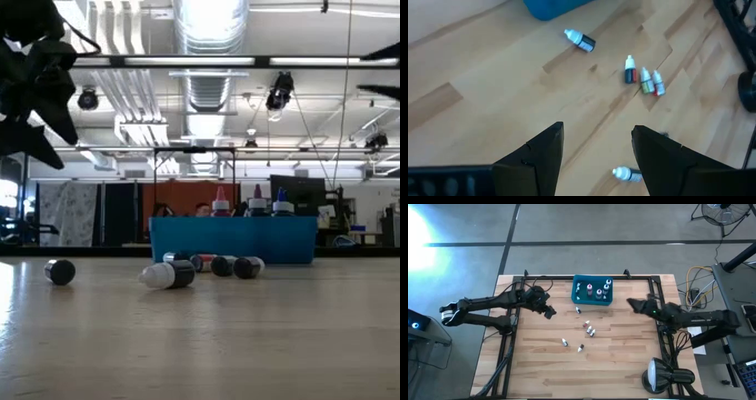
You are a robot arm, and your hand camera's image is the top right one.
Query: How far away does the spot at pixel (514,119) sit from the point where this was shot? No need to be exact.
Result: It's about 0.21 meters away.
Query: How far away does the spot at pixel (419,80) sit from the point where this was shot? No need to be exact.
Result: It's about 0.18 meters away.
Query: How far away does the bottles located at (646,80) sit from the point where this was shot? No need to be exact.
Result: It's about 0.31 meters away.
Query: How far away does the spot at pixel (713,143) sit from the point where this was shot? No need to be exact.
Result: It's about 0.41 meters away.
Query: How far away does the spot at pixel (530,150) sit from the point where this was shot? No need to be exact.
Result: It's about 0.07 meters away.
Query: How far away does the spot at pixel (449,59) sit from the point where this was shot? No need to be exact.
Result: It's about 0.19 meters away.
